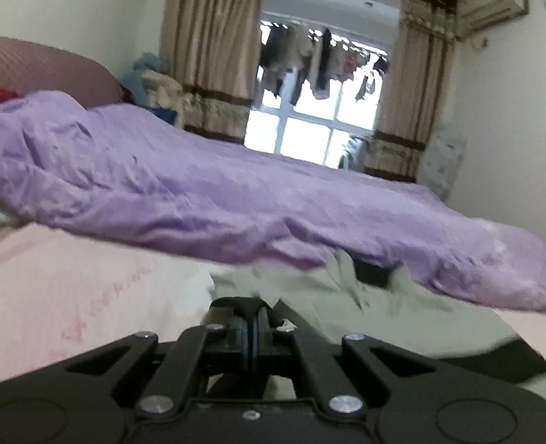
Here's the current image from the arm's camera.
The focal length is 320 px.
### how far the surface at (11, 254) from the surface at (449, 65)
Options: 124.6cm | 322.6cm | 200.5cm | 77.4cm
322.6cm

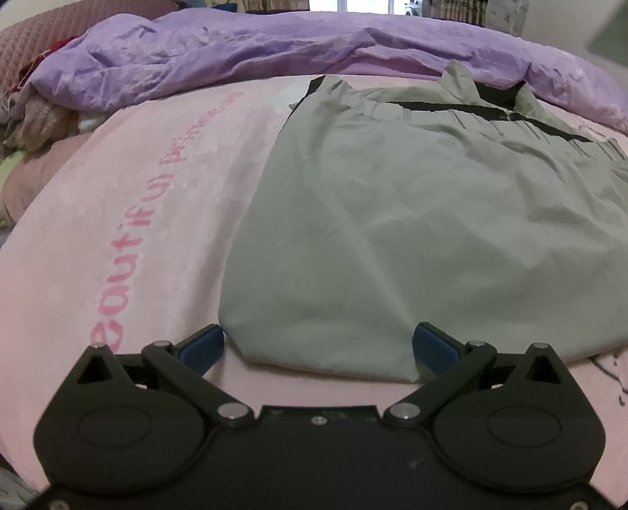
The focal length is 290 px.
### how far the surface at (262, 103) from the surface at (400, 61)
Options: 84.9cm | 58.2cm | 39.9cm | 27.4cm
27.4cm

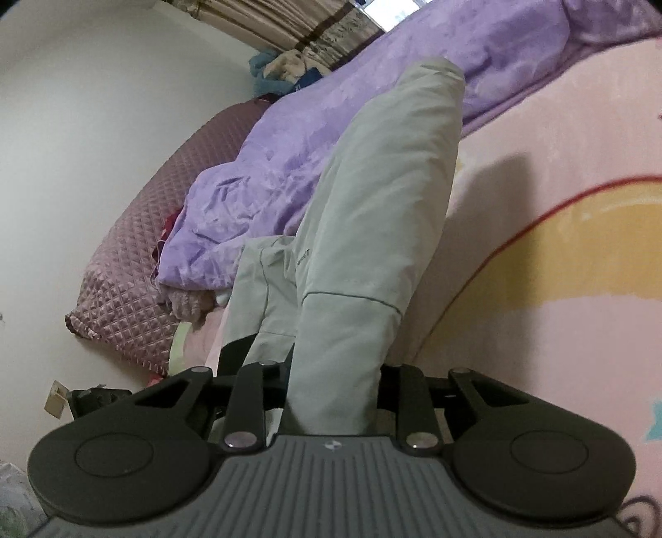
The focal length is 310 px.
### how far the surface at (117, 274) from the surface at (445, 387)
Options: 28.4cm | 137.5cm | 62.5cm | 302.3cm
137.5cm

